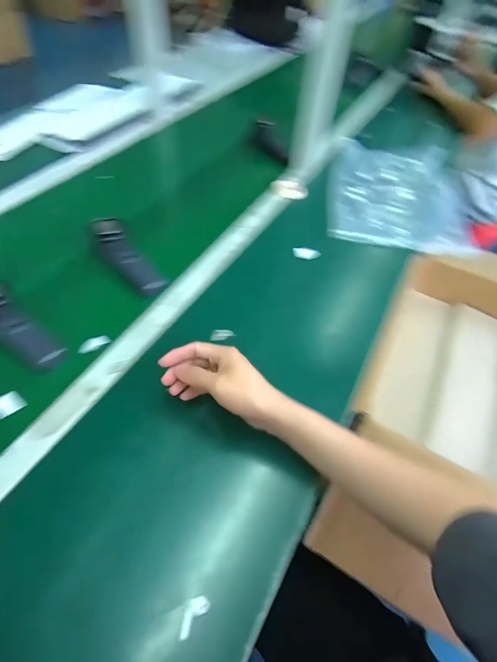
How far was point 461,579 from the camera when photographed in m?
0.286

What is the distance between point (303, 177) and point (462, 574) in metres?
0.783

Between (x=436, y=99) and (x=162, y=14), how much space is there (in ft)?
2.813

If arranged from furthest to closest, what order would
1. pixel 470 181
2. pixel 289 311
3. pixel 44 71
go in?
pixel 44 71, pixel 470 181, pixel 289 311

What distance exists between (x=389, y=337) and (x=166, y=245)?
25.53 inches

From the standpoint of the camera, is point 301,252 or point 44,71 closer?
point 301,252

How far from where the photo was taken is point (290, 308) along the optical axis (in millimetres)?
900

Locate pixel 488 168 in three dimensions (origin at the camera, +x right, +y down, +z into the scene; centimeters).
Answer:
(78.8, -53.5, 115.9)

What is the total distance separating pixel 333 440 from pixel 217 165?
2.695 feet

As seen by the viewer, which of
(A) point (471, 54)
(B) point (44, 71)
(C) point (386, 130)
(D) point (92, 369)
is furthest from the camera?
(B) point (44, 71)

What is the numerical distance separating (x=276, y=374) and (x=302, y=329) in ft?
0.455

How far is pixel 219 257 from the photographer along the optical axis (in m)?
0.640

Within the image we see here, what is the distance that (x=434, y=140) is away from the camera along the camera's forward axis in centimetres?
120.0

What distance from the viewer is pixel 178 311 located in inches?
22.48

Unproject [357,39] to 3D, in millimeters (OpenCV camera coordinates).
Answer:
(587, -1574, 1903)

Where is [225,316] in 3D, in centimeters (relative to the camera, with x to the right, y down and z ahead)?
(-6.5, -3.9, 97.1)

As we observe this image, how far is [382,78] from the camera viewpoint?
1.279 m

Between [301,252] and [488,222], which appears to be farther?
[488,222]

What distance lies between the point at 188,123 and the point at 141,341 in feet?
2.086

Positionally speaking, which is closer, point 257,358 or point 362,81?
point 257,358

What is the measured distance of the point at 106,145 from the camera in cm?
86.5

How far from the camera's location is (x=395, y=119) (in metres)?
1.279

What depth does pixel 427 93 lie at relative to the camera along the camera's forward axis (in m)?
1.153
